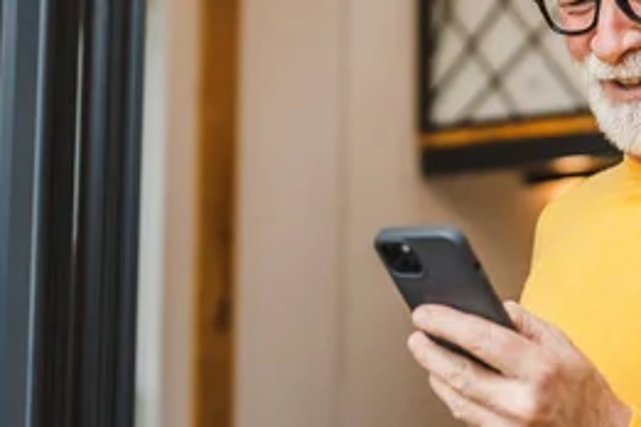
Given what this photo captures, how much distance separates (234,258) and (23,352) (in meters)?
1.92

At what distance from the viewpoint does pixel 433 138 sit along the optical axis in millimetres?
3314

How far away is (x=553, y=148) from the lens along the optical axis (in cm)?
186

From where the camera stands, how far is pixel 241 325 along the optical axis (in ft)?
10.7

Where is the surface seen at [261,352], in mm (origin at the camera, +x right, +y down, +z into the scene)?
(-128, 302, 3285)

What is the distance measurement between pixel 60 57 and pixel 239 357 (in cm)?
191

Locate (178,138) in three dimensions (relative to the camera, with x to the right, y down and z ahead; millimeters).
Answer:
(-293, -155, 3116)

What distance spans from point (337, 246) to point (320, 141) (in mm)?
249

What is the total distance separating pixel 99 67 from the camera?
55.8 inches

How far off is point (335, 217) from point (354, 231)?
6 centimetres

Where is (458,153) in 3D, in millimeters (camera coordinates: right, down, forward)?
(275, -120, 2998)

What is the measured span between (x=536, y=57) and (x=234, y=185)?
1.02 meters

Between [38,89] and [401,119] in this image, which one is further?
[401,119]

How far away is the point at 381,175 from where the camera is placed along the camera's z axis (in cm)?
347

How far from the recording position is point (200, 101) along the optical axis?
3184 mm

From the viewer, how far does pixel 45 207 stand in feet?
4.42

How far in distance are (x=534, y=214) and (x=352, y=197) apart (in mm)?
2018

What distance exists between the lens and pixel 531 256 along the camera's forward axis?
136 cm

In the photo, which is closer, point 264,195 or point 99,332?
point 99,332

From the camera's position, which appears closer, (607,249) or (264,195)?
(607,249)

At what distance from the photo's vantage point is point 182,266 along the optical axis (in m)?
3.12
